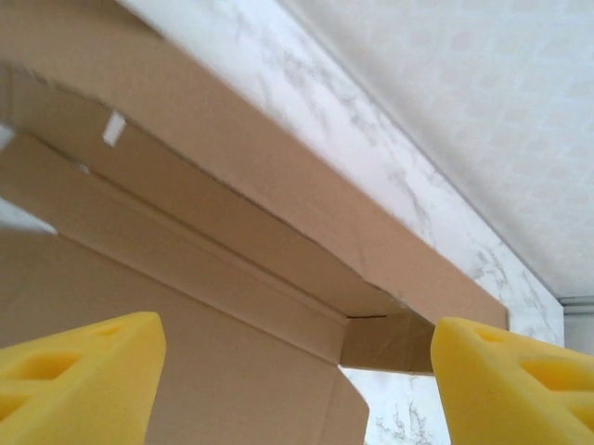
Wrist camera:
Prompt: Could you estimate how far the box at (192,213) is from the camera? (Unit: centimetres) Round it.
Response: 27

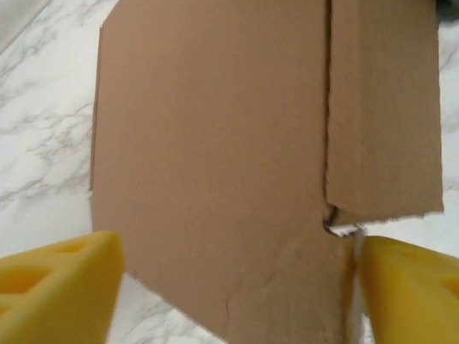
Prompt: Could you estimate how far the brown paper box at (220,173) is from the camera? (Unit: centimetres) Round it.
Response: 13

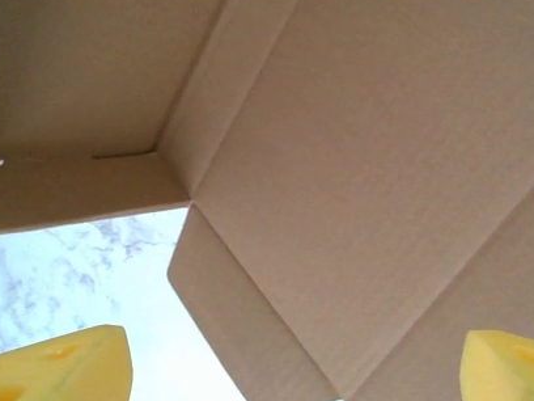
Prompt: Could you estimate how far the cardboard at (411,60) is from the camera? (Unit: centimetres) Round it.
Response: 24

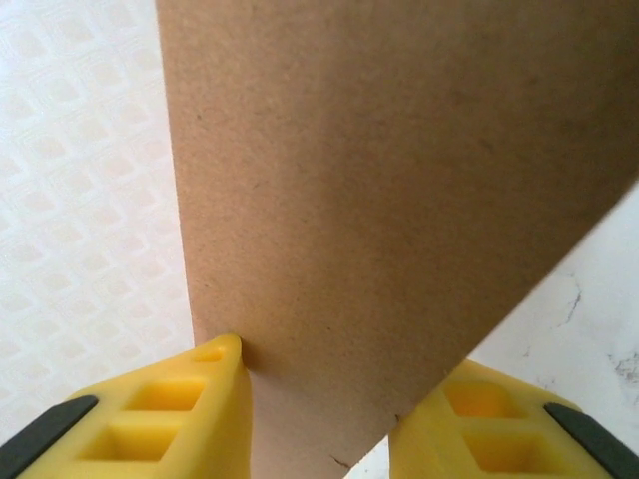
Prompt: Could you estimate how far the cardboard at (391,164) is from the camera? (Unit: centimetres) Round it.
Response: 5

